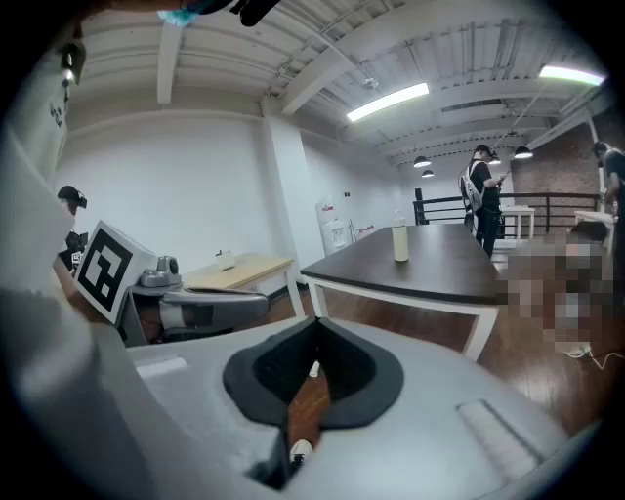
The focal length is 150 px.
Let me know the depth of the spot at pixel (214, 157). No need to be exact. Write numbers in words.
Four feet.
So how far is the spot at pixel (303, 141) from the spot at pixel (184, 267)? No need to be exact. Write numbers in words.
Eight feet.
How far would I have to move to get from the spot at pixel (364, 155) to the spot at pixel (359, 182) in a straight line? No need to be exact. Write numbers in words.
Three feet.
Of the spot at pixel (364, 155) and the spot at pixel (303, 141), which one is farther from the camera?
The spot at pixel (364, 155).
